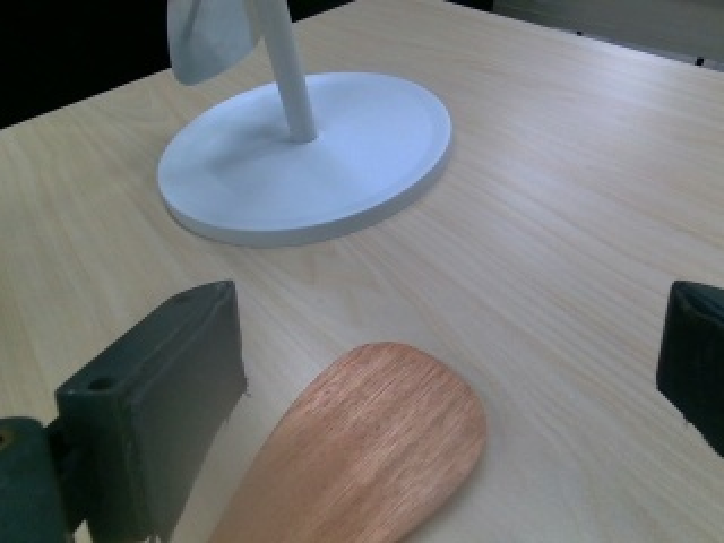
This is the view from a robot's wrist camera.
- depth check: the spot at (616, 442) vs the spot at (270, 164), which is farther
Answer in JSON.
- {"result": "spot at (270, 164)"}
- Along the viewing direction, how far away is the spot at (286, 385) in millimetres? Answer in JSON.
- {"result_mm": 224}
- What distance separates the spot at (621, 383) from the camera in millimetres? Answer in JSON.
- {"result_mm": 197}
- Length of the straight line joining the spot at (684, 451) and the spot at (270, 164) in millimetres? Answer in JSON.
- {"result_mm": 283}
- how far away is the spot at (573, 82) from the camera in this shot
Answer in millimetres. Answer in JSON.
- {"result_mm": 384}
